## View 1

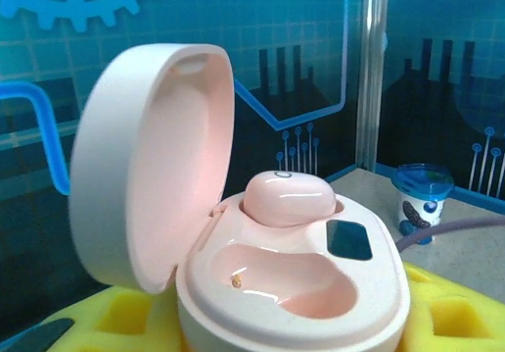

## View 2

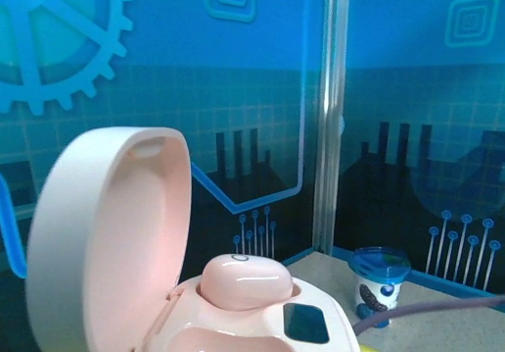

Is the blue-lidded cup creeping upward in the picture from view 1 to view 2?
No.
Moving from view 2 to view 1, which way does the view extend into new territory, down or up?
Down.
